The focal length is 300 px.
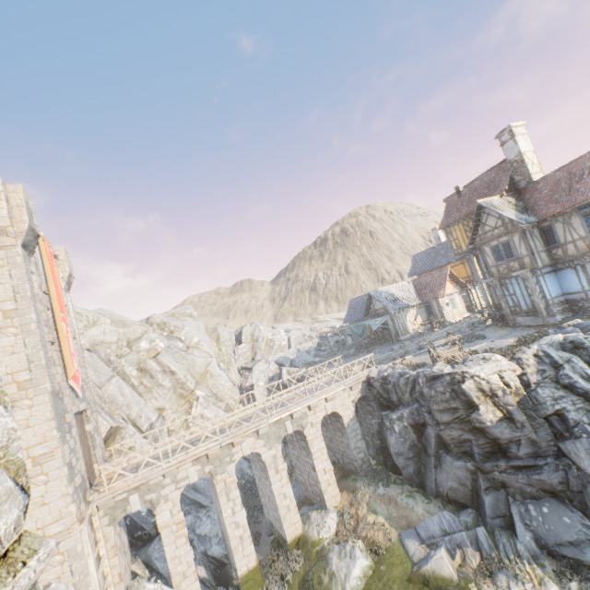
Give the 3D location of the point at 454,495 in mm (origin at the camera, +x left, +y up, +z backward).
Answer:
(-8514, -10673, -15703)

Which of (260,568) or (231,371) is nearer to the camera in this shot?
(260,568)

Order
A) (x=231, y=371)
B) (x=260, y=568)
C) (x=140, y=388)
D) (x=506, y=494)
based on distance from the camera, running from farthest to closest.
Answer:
(x=231, y=371)
(x=140, y=388)
(x=260, y=568)
(x=506, y=494)

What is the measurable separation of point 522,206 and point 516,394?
14652 mm

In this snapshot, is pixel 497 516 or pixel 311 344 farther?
pixel 311 344

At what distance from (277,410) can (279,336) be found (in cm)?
2525

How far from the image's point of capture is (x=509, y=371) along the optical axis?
48.4ft

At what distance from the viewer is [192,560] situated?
15039 mm

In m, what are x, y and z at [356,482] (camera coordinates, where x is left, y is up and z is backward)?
(-4.01, -12.26, -19.28)

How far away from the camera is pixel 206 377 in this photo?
1344 inches

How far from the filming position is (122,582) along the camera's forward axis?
1372 cm

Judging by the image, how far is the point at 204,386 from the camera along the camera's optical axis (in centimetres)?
3294

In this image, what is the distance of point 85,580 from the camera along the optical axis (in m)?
11.4

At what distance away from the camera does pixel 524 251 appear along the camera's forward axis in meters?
20.7

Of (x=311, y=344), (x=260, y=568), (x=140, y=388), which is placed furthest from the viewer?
(x=311, y=344)

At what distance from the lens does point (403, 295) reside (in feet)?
119

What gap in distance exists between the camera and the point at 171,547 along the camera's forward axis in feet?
48.6

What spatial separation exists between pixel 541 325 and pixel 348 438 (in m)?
15.7

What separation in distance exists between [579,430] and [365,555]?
1141 cm

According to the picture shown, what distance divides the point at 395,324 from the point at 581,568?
2330 centimetres

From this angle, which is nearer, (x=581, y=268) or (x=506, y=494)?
(x=506, y=494)

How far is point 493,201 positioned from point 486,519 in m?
20.6

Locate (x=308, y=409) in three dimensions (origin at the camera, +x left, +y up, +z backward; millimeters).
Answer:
(-886, -7611, -19562)
